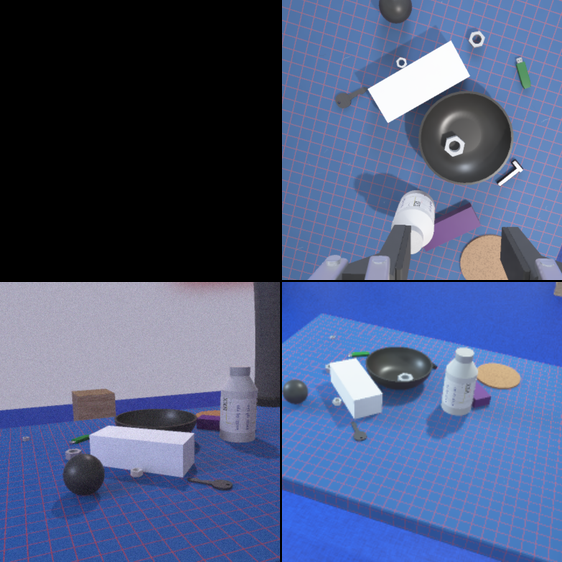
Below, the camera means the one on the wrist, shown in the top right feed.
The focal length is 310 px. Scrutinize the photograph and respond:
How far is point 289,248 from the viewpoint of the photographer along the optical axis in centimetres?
49.0

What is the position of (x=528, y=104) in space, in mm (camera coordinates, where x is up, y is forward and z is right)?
(51, 437, 153)

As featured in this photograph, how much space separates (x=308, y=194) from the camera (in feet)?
1.56

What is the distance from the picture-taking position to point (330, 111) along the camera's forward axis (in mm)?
454

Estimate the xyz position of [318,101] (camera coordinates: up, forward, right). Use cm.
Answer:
(5.5, 45.3, -14.7)

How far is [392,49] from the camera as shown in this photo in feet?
1.43

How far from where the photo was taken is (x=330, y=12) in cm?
43.4

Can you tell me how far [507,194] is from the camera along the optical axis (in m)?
0.46

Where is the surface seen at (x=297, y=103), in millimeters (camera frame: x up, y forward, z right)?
(53, 455, -177)

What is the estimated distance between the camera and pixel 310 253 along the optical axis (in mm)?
489

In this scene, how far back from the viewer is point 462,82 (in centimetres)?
43.8

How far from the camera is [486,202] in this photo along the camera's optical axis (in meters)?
0.46
